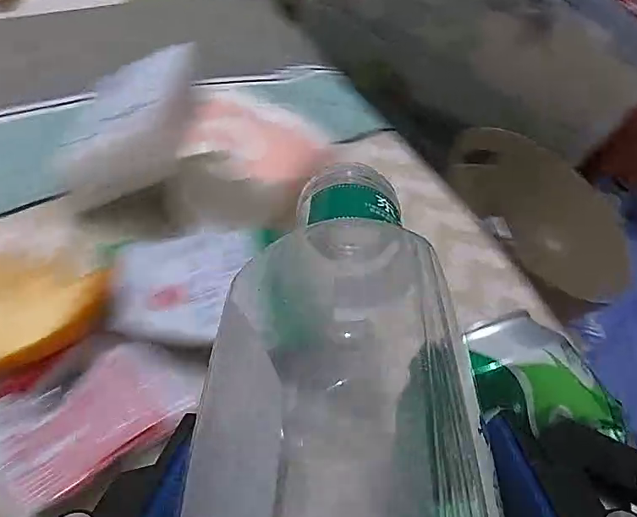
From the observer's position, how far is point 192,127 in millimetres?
254

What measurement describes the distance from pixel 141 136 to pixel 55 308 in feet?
0.274

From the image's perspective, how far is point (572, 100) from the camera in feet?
1.601

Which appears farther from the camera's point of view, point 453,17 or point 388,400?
point 453,17

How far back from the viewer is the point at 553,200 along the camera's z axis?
1.736ft

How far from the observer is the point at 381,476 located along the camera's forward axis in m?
0.082

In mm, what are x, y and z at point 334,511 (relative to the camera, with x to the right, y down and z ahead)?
(2, 41, 78)

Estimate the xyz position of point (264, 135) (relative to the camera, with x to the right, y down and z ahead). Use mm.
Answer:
(-29, -66, 274)

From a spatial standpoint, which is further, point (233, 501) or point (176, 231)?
point (176, 231)

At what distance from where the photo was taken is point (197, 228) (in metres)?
0.256

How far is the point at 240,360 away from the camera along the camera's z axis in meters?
0.109

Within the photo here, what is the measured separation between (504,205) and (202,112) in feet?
1.288

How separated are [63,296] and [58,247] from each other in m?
0.043

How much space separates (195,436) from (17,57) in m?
0.344

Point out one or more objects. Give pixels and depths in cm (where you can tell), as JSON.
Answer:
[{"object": "clear plastic bottle", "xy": [340, 491]}, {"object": "red-white wrapper", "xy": [86, 415], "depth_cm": 18.6}, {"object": "orange lid", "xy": [10, 305], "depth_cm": 18.8}, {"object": "green-white packet", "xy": [188, 288], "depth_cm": 22.2}, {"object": "white box", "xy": [129, 127], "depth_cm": 21.9}]

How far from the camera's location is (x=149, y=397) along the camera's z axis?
201mm

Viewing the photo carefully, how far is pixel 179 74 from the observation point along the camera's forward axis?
0.254 m

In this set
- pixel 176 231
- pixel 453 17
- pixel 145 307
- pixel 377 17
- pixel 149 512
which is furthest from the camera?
pixel 377 17
